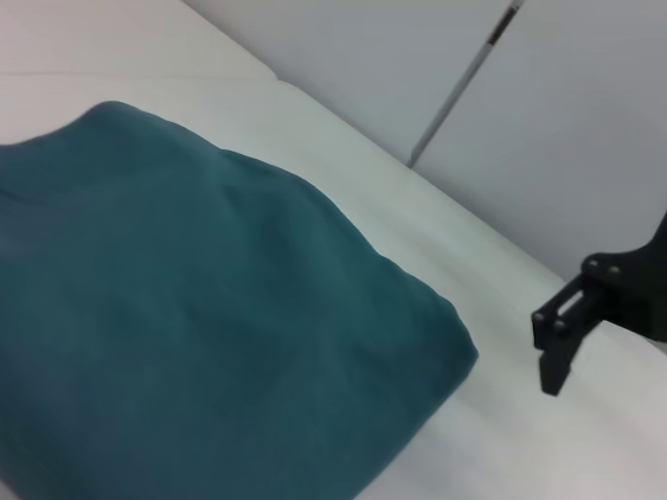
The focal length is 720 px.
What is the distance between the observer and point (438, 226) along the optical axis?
70.5 cm

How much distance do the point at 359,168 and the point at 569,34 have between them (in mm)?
243

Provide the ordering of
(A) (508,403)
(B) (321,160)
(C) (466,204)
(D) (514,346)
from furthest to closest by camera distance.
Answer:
1. (C) (466,204)
2. (B) (321,160)
3. (D) (514,346)
4. (A) (508,403)

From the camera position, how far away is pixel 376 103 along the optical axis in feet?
2.704

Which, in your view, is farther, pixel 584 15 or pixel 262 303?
pixel 584 15

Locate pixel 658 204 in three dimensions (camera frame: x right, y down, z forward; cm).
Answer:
(32.2, -4.5, 72.5)

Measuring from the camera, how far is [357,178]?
0.694 m

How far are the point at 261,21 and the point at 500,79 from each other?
0.292m

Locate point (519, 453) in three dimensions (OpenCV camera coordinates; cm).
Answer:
(11.1, 12.1, 43.4)

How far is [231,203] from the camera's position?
0.388m

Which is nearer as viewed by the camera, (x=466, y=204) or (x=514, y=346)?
(x=514, y=346)

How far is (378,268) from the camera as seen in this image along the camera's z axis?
0.410 m

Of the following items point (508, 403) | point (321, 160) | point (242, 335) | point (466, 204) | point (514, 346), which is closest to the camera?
point (242, 335)

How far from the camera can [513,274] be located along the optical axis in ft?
2.305

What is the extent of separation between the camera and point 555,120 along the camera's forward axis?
744 mm

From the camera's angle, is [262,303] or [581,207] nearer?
[262,303]

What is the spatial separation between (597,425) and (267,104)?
16.93 inches

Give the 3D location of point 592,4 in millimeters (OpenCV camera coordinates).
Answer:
(248, -236, 699)

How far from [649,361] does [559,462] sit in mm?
299

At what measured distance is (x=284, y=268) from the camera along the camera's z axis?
0.363m

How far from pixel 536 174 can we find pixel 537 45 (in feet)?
0.431

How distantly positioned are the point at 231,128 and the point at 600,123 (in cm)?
36.9

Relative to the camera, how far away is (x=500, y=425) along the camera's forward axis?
1.468ft
